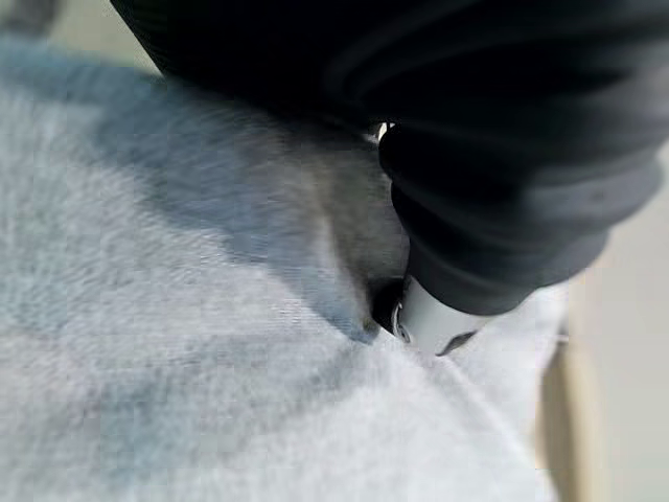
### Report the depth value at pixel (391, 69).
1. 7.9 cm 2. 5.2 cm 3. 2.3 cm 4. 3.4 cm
1.

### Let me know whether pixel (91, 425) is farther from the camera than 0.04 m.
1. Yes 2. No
1.

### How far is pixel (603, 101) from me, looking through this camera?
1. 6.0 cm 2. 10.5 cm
1.

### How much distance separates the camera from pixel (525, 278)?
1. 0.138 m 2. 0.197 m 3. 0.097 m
3.

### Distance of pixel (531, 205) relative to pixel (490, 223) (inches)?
0.4 in

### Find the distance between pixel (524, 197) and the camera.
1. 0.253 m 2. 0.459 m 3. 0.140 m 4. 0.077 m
4.

